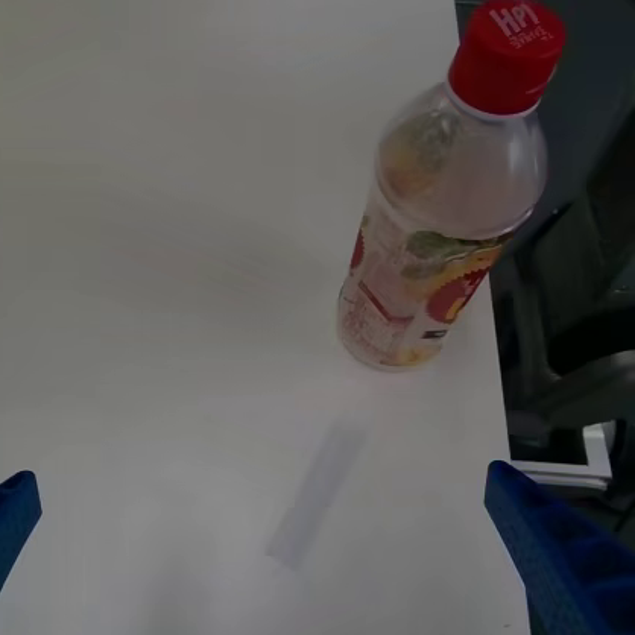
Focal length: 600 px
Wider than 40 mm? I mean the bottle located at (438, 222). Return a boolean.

true

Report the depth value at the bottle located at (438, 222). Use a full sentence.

The bottle located at (438, 222) sits 8.9 in from the camera.

